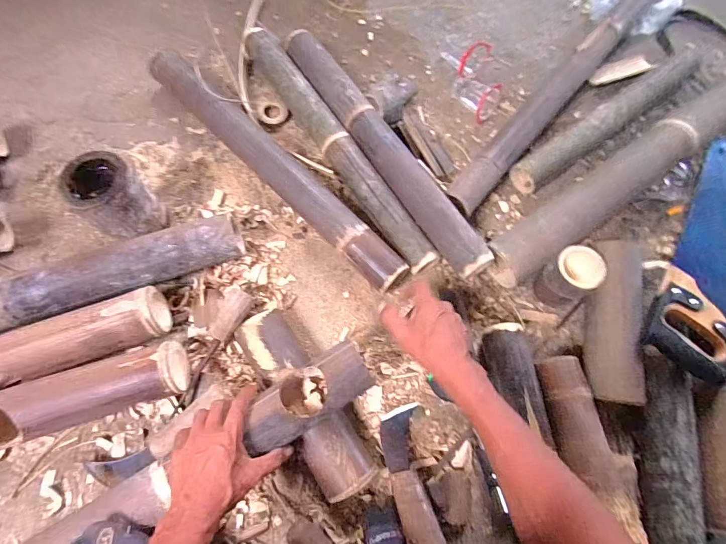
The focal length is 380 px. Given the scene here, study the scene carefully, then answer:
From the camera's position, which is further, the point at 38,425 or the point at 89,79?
the point at 89,79

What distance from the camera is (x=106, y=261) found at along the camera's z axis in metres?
0.566

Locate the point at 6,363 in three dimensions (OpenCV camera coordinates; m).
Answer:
(-0.518, 0.133, 0.555)

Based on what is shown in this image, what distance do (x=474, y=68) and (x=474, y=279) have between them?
45.6cm

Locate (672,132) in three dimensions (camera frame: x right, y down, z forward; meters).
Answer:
(0.540, -0.244, 0.666)

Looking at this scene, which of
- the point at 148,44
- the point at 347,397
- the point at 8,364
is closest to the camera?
the point at 347,397

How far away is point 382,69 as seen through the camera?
0.795 m

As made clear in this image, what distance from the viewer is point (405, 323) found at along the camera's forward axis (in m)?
0.466

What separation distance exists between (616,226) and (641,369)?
0.267m

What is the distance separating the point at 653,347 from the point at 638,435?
128 millimetres

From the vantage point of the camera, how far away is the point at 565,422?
0.507 m

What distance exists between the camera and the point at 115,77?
76.2 cm

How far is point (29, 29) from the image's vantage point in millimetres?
808

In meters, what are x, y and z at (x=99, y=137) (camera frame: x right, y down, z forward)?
(-0.498, -0.255, 0.721)

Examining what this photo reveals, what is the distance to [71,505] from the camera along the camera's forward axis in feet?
1.767

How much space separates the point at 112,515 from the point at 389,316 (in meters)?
0.410

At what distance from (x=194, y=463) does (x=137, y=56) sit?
2.573 ft

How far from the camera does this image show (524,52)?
818mm

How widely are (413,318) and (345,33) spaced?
0.681 m

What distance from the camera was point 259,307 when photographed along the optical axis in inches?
24.63

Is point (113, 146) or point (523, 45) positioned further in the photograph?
point (523, 45)

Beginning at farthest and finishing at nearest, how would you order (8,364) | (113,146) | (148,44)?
(148,44)
(113,146)
(8,364)

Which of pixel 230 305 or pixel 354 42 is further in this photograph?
pixel 354 42
